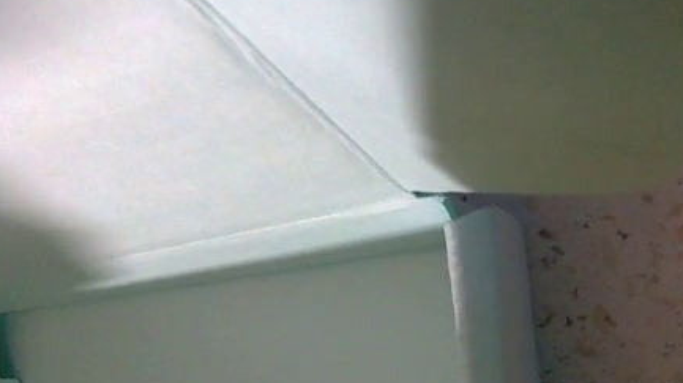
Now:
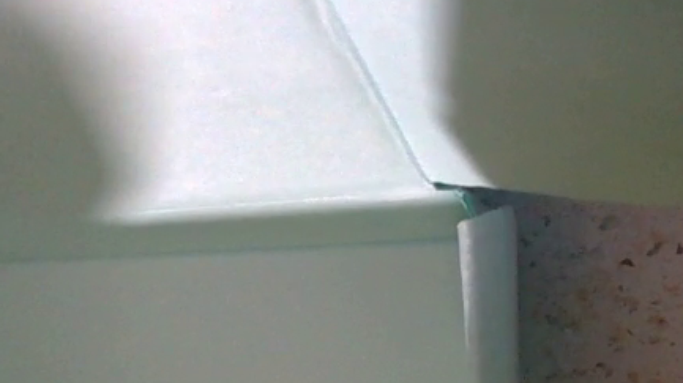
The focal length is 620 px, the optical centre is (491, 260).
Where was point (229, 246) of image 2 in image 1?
[150, 317]
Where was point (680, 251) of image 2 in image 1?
[569, 323]
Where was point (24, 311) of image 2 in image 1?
out of view
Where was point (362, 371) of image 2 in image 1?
out of view
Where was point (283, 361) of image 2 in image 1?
out of view
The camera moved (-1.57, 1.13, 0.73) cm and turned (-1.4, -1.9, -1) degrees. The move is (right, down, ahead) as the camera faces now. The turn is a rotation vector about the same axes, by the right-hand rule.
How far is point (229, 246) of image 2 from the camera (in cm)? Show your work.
Match in image 1: (150, 317)
Lens distortion: small
Corrected for the turn = (150, 317) rotated by (1.4, 1.9, 1) degrees = (176, 295)
Parallax in x = 176 - 229 = -53 px
Pixels from centre = 176 - 491 = -315 px
Depth = (focal length * move right - pixels from centre * move ahead) / parallax = (620 * (-1.57) - (-315) * 0.73) / (-53) = (-973.4 - (-229.95)) / (-53) = -743.45 / (-53) = 14.0 cm
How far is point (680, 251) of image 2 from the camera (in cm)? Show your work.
Match in image 1: (569, 323)
Lens distortion: small
Corrected for the turn = (569, 323) rotated by (1.4, 1.9, 1) degrees = (589, 310)
Parallax in x = 589 - 680 = -91 px
Pixels from centre = 589 - 491 = 98 px
Depth = (focal length * move right - pixels from centre * move ahead) / parallax = (620 * (-1.57) - 98 * 0.73) / (-91) = (-973.4 - 71.54) / (-91) = -1044.94 / (-91) = 11.5 cm
